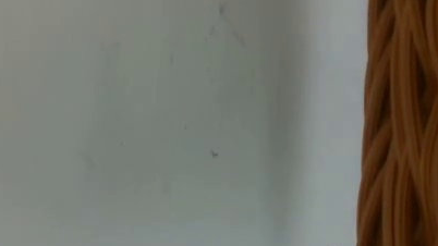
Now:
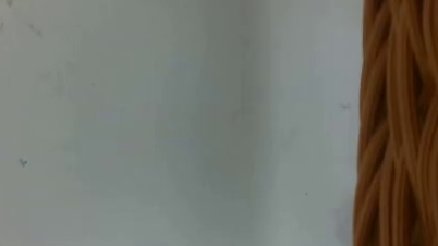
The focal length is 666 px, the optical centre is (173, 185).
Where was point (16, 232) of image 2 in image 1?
[203, 216]
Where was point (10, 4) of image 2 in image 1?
[223, 12]
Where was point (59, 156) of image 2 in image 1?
[245, 152]
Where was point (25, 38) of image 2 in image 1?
[232, 43]
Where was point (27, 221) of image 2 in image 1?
[213, 208]
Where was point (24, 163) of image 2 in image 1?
[217, 156]
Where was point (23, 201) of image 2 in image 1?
[212, 190]
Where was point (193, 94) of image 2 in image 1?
[362, 109]
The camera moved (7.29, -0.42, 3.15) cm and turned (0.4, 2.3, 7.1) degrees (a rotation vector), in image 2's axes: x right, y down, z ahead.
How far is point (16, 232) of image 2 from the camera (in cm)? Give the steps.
Same point in image 1: (203, 216)
Lens distortion: small
With the camera's turn undone = (203, 216) rotated by (-0.4, -2.3, -7.1) degrees = (180, 218)
Shift in x = 180 − 16 = 164 px
Pixels from centre = 180 − 173 = 7 px
Depth = (focal length × move right − pixels from centre × move ahead) / shift = (666 × 7.29 − 7 × 3.15) / 164 = (4855.14 − 22.05) / 164 = 4833.09 / 164 = 29.5 cm
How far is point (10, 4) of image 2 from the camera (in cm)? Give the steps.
Same point in image 1: (223, 12)
Lens distortion: small
With the camera's turn undone = (223, 12) rotated by (-0.4, -2.3, -7.1) degrees = (175, 14)
Shift in x = 175 − 10 = 165 px
Pixels from centre = 175 − 173 = 2 px
Depth = (focal length × move right − pixels from centre × move ahead) / shift = (666 × 7.29 − 2 × 3.15) / 165 = (4855.14 − 6.3) / 165 = 4848.84 / 165 = 29.4 cm
